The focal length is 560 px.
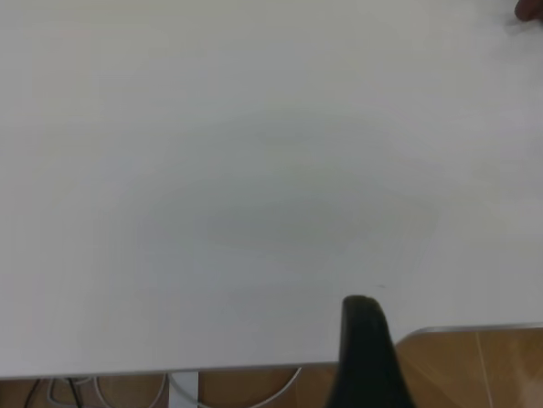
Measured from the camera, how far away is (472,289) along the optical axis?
0.470 meters

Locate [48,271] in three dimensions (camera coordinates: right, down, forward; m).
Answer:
(-0.191, 0.058, 0.484)

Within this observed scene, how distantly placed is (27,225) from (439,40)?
436 mm

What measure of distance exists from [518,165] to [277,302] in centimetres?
25.5

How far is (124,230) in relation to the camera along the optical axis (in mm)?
497

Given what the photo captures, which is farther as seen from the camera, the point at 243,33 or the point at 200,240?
the point at 243,33

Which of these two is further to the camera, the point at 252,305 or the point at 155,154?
the point at 155,154

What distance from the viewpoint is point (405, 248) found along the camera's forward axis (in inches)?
19.12

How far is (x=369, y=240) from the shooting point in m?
0.489

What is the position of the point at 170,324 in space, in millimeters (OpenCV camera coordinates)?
(-83, 99, 463)

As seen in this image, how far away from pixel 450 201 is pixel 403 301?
0.339ft

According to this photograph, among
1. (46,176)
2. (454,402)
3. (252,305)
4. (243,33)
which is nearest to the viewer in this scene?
(252,305)

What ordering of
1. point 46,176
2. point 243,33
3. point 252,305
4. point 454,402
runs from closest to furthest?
point 252,305, point 46,176, point 243,33, point 454,402

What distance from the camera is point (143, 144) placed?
0.533m

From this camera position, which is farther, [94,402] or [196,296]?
[94,402]

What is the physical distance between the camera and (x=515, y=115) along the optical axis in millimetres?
538

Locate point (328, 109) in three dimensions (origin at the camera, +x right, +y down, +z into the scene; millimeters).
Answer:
(56, -92, 546)

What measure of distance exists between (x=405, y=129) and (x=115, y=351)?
1.072ft

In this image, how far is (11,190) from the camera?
51.6 centimetres

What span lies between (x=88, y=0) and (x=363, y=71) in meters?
0.306

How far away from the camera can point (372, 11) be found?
59.5 centimetres

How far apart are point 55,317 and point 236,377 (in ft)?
2.631

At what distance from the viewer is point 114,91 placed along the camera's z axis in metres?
0.559
